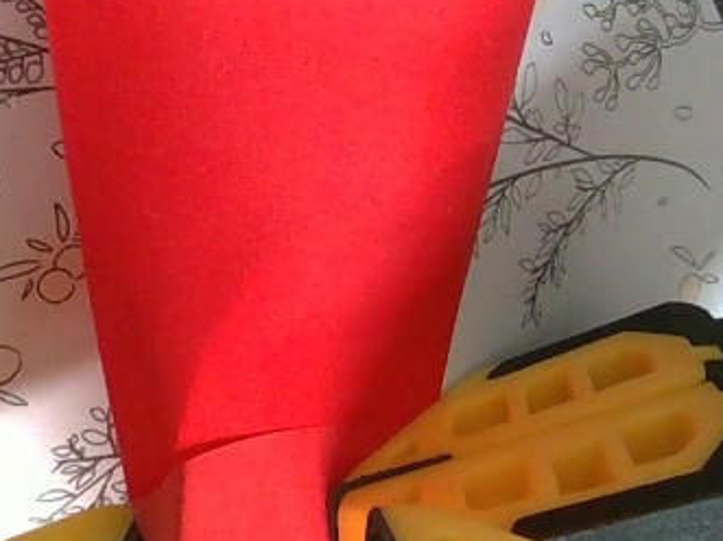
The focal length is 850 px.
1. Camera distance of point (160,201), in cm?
11.5 cm.
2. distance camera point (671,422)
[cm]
13.1 cm.
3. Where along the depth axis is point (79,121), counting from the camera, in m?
0.107 m.
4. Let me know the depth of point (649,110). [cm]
18.6 cm.
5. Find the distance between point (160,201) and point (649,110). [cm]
11.6 cm.
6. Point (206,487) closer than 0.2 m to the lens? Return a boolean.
True
